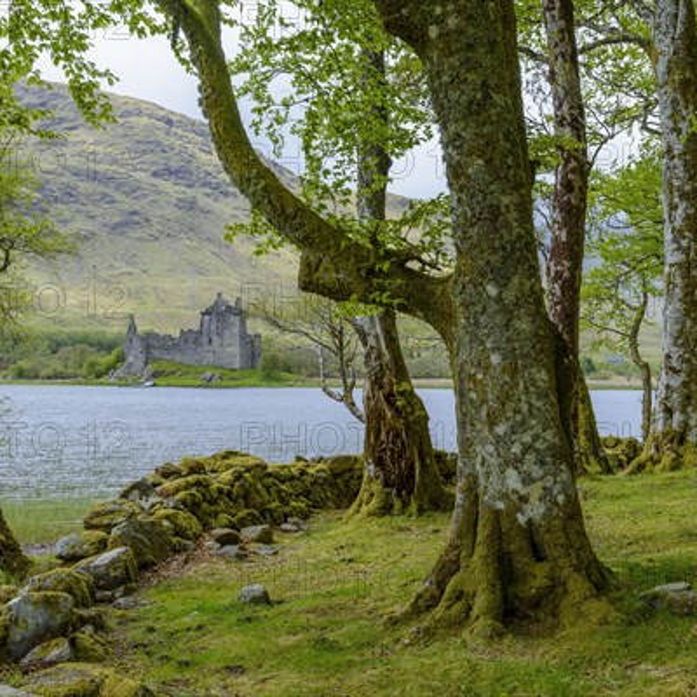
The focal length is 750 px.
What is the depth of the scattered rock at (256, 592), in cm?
802.3
